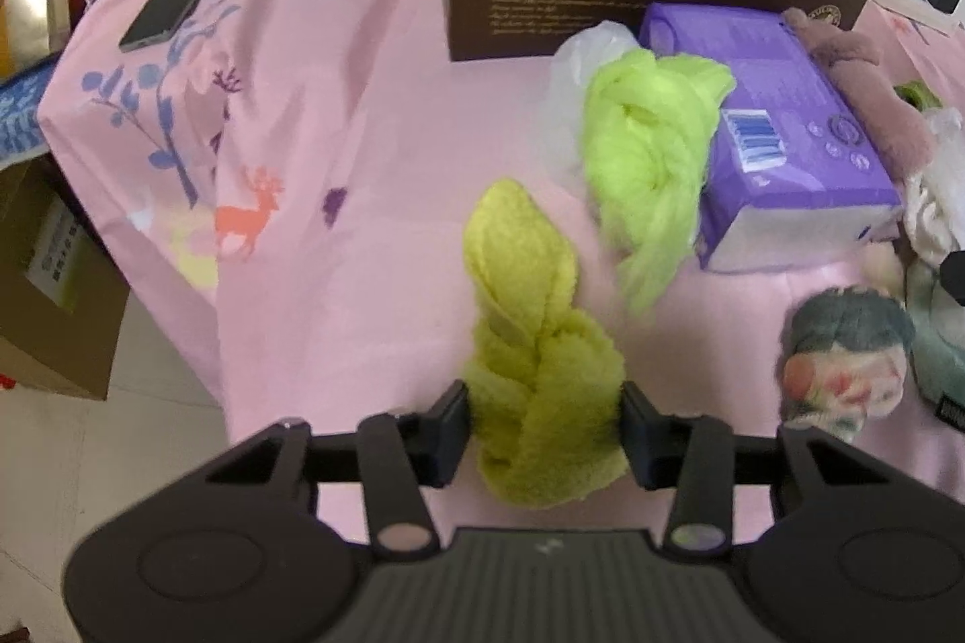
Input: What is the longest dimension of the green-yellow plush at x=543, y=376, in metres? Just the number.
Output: 0.089
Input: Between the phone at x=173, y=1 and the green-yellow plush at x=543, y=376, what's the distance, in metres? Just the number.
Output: 0.504
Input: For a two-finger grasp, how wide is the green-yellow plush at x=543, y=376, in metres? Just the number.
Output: 0.039
